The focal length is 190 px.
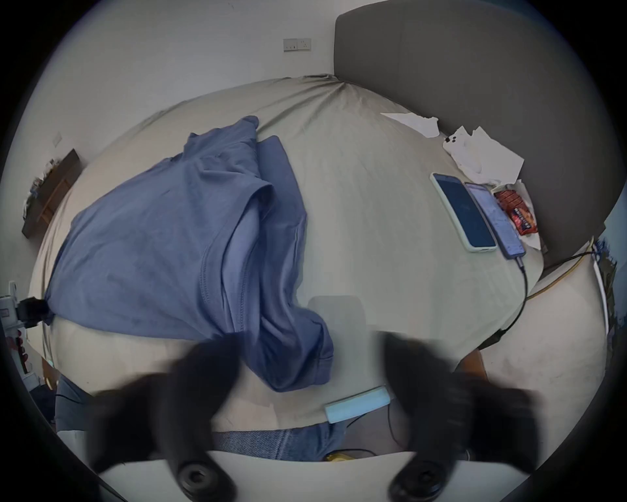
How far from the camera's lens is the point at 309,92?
0.528 meters

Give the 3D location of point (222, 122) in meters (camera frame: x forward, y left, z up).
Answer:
(0.392, 0.252, 0.356)

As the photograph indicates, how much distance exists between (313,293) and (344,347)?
54mm

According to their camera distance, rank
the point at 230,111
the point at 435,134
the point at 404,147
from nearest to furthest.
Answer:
the point at 404,147 → the point at 435,134 → the point at 230,111

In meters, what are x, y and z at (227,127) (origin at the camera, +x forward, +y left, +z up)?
(0.324, 0.191, 0.274)

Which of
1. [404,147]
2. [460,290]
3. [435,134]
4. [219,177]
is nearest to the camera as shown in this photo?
[460,290]

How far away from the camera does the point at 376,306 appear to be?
0.158 m

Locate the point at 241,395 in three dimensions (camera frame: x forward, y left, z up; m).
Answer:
(0.117, 0.060, -0.120)

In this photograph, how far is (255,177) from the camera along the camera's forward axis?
26.5 cm

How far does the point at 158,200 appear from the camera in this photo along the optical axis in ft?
0.904

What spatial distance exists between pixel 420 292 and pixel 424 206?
127mm

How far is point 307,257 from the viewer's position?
182 mm

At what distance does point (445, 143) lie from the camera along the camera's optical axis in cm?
32.8

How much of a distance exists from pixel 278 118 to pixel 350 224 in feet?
1.170

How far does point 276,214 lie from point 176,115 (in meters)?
0.930

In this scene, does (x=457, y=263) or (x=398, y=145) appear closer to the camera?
(x=457, y=263)

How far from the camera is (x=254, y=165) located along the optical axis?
282 millimetres

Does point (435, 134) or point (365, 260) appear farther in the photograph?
point (435, 134)

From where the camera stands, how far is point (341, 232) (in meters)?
0.197

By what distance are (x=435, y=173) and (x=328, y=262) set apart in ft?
0.851

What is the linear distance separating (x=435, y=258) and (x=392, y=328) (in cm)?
10.0

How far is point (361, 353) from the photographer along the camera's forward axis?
0.137 metres

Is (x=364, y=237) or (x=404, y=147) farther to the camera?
(x=404, y=147)
